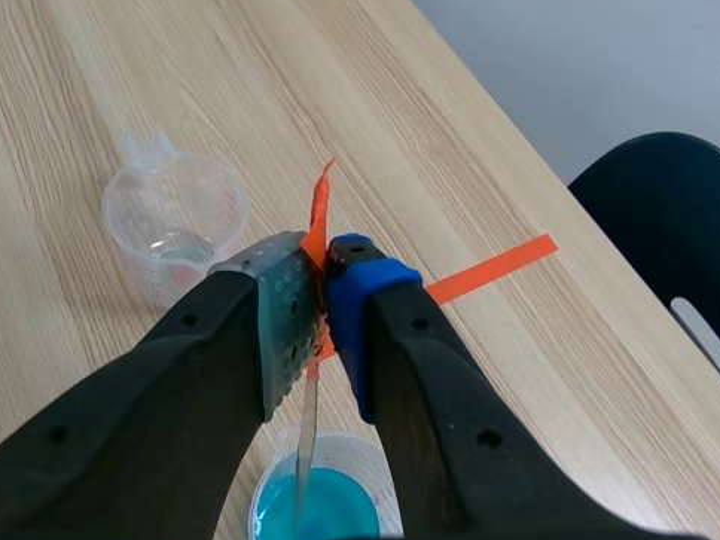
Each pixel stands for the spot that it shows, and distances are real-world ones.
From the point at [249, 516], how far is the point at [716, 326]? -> 511 mm
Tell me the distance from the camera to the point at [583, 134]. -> 1137 mm
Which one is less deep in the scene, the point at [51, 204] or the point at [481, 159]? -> the point at [51, 204]
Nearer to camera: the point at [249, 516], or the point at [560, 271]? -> the point at [249, 516]
